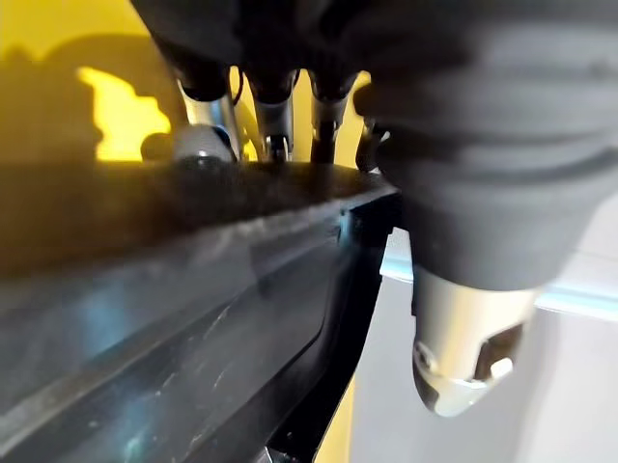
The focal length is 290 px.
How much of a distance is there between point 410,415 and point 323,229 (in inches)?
24.81

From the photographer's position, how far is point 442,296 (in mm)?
77

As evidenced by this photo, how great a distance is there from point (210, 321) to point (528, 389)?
2.013 feet

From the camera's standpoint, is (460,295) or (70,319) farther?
(460,295)

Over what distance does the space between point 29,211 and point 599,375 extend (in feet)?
2.213

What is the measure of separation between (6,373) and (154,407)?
0.041 meters

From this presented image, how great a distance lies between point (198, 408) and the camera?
3.54 inches

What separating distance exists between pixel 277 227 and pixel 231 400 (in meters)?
0.066

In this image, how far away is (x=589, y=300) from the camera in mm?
448

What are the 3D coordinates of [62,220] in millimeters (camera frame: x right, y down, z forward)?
(-53, -4, 61)

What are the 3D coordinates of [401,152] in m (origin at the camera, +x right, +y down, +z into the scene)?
(0.019, -0.019, 0.065)

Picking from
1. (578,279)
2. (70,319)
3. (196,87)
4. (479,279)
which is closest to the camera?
(70,319)

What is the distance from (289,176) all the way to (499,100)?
0.240 feet

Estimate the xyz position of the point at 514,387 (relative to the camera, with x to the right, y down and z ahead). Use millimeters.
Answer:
(338, 255, 503)

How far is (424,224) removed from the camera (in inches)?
2.76

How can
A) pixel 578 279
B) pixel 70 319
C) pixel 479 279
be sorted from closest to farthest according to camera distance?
pixel 70 319
pixel 479 279
pixel 578 279

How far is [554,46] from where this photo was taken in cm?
4.4

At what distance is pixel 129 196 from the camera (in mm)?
73

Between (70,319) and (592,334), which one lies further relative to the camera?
(592,334)

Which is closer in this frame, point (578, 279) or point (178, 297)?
point (178, 297)

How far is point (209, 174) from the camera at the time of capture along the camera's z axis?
0.317ft

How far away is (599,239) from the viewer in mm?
428

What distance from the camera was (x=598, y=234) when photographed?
0.428 m
